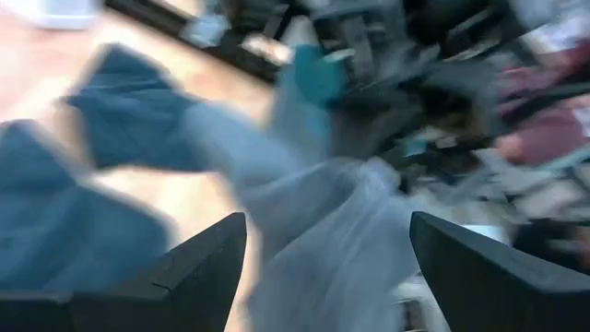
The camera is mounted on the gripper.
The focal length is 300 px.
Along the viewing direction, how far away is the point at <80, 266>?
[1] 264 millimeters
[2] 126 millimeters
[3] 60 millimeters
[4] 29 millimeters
1
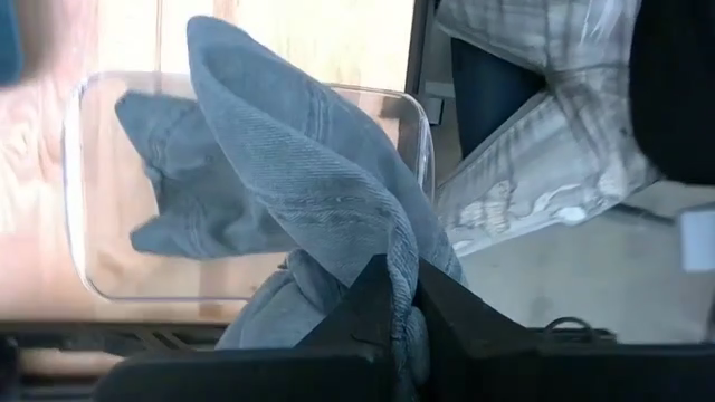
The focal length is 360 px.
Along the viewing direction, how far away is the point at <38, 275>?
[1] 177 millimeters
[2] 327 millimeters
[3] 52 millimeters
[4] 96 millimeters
2
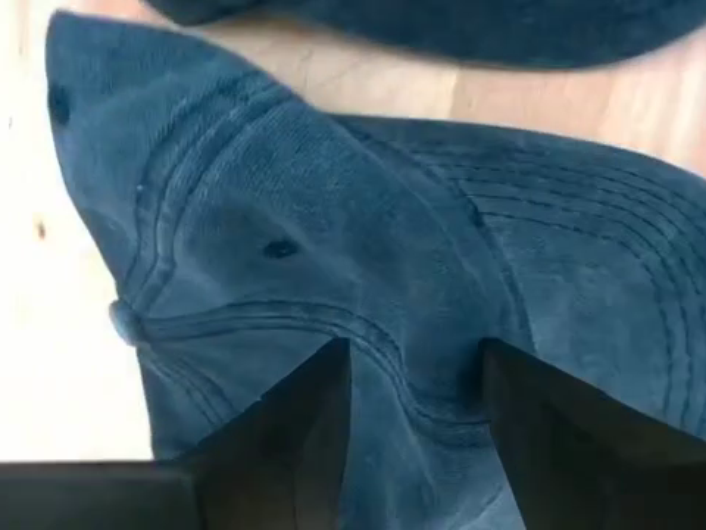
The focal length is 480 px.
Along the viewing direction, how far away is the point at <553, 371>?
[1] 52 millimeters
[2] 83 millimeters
2
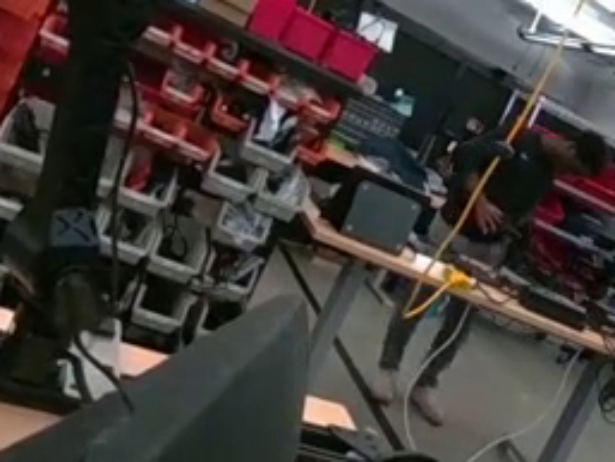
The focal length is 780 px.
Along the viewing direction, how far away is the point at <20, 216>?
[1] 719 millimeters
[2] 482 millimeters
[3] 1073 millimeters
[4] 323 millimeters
1
